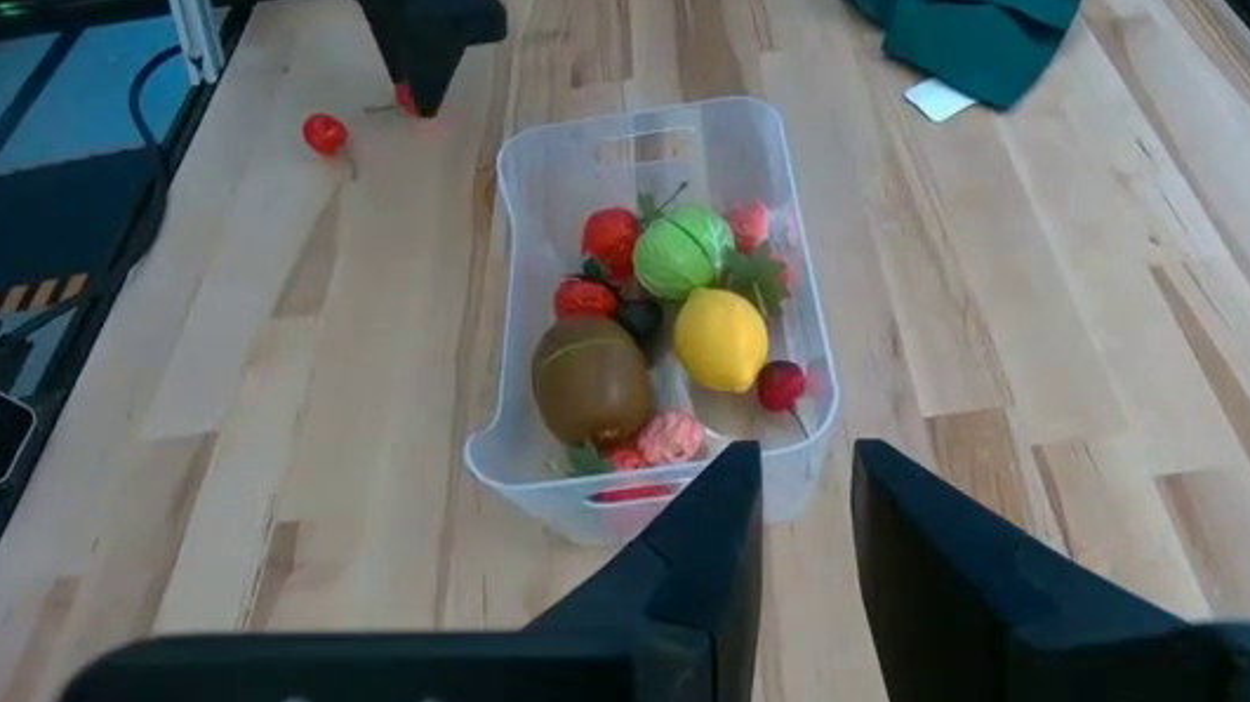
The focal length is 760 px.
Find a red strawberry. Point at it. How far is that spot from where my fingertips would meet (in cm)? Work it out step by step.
Where the fingertips would meet: pixel (813, 473), depth ≈ 10.9 cm
Red strawberry: pixel (584, 300), depth ≈ 38.3 cm
Ahead = object depth − fingertip depth = 38.3 − 10.9 = 27.4 cm
Right of the fingertips ≈ -8.8 cm
Down from the fingertips ≈ -4.0 cm
Total distance = √(ahead² + right² + down²) = √(27.4² + (-8.8)² + (-4.0)²) = 29.1 cm
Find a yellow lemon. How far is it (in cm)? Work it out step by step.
Location: (721, 340)
Edges: (678, 320), (763, 362)
Size in pixels = √((763 − 678)² + (362 − 320)²) = 95 px
Actual size ≈ 4.4 cm
Depth = focal length × actual size ÷ size in pixels = 760 × 4.4 ÷ 95 = 35.2 cm
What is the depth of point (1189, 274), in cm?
39.8
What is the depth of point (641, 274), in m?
0.387
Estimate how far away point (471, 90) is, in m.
0.541
